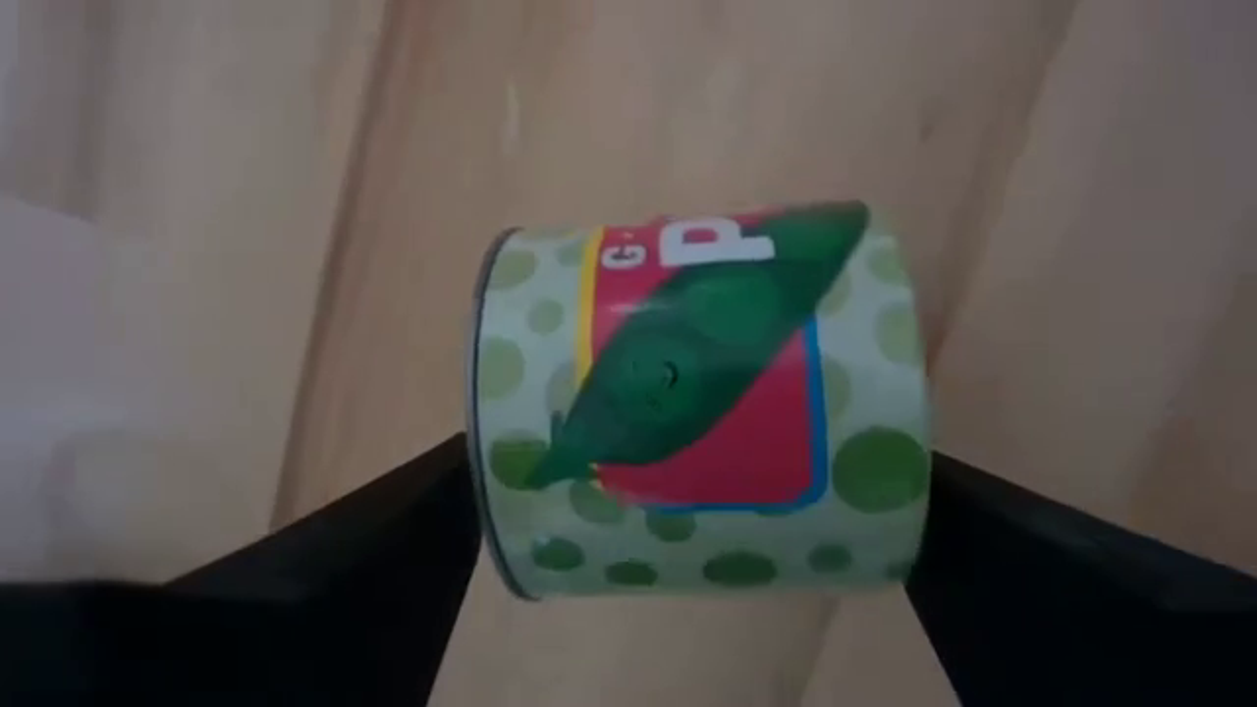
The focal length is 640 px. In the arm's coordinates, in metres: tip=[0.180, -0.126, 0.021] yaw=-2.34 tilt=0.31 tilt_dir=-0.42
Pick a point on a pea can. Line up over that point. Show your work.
Pea can: at (702, 401)
Where the gripper would land: (691, 469)
Offset right in the image ≈ 0.002 m
Offset up in the image ≈ 0.016 m
Image right, in the arm's axes = (cos(yaw), sin(yaw)) = (cos(-2.34), sin(-2.34)) = (-0.696, -0.718)
Image up, in the arm's axes = (-sin(yaw), cos(yaw)) = (0.718, -0.696)
Move = offset right * image right + offset up * image up = 0.002 * (-0.696, -0.718) + 0.016 * (0.718, -0.696) = (0.010, -0.013) m
Goal = tip + move = (0.180, -0.126) + (0.010, -0.013) = (0.190, -0.139) m
Distance to move = sqrt(0.010^2 + (-0.013)^2) = 0.016 m
Lined up to begin with (within 0.02 m)? 0.016 < 0.02, so yes
